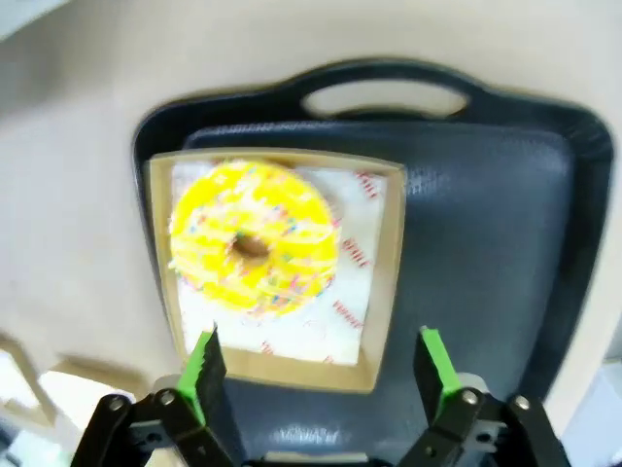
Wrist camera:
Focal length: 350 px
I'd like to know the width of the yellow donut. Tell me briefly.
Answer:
9.1 cm or so.
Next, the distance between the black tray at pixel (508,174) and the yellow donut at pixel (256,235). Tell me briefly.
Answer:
Straight line: 15.3 cm.
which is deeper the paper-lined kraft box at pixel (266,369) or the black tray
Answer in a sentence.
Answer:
The paper-lined kraft box sits farther back.
